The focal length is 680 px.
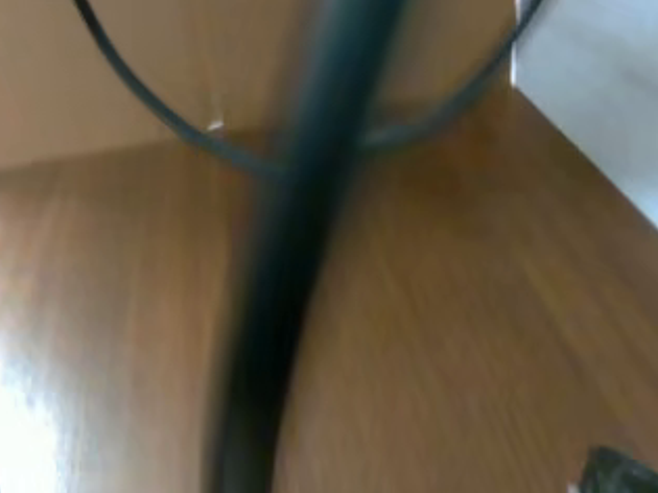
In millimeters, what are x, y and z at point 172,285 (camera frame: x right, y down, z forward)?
(-156, 38, 666)

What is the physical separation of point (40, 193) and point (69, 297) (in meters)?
0.223

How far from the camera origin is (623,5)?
0.663 m

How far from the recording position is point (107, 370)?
1.913ft

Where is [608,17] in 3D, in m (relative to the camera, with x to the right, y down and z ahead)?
(0.282, -0.232, 0.694)

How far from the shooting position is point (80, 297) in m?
0.662

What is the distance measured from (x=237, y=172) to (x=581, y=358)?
45.0 centimetres

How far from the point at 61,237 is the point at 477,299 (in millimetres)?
456

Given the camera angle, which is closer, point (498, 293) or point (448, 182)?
point (498, 293)

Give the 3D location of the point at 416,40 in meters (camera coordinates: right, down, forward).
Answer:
(0.114, -0.269, 0.887)

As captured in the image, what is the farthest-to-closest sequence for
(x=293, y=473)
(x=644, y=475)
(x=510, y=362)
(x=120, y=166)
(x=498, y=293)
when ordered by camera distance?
(x=120, y=166) → (x=498, y=293) → (x=510, y=362) → (x=293, y=473) → (x=644, y=475)

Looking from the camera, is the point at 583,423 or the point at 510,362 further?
the point at 510,362

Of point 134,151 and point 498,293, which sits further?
point 134,151

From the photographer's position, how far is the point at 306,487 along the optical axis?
0.482 m

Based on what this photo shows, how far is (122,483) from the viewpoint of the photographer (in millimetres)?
493

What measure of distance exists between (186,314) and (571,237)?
381mm

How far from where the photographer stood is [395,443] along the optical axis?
50.5cm

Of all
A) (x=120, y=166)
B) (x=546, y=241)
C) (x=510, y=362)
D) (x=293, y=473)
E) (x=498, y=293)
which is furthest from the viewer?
(x=120, y=166)

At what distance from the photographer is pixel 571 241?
2.212 ft

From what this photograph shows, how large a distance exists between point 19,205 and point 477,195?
54.1cm

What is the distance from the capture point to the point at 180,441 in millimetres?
519

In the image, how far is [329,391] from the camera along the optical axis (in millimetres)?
549

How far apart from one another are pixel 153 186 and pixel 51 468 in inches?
15.31
